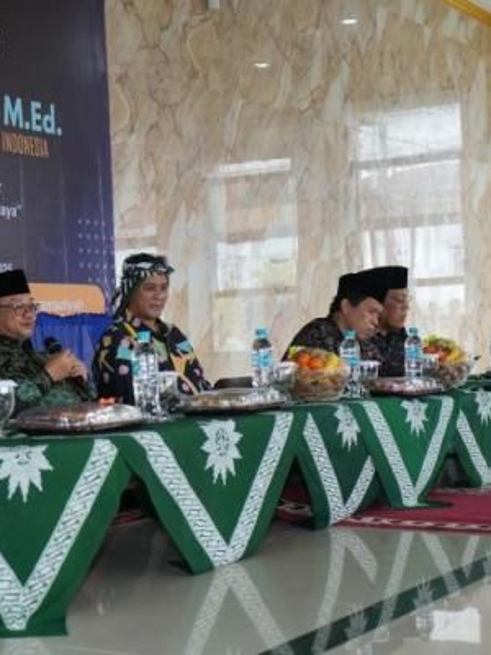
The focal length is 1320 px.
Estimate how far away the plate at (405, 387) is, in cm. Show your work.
Edge pixels: (366, 385), (443, 387)
True size parallel to the image plane ≈ 28.1 cm
Size in the image = sqrt((443 - 366)^2 + (387 - 385)^2) = 77 px
Depth = focal length * true size / size in the image = 1320 * 28.1 / 77 = 481.7 cm
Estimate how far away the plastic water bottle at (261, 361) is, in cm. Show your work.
Edge pixels: (261, 327), (264, 388)
True size parallel to the image plane ≈ 19.9 cm
Size in the image = sqrt((264 - 261)^2 + (388 - 327)^2) = 61 px
Depth = focal length * true size / size in the image = 1320 * 19.9 / 61 = 430.6 cm
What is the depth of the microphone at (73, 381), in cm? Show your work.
Edge pixels: (46, 337), (88, 394)
True size parallel to the image plane ≈ 25.9 cm
Size in the image = sqrt((88 - 46)^2 + (394 - 337)^2) = 71 px
Depth = focal length * true size / size in the image = 1320 * 25.9 / 71 = 481.5 cm
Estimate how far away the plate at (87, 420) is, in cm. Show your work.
Edge pixels: (11, 423), (145, 415)
True size parallel to the image plane ≈ 33.6 cm
Size in the image = sqrt((145 - 11)^2 + (423 - 415)^2) = 134 px
Depth = focal length * true size / size in the image = 1320 * 33.6 / 134 = 331.0 cm
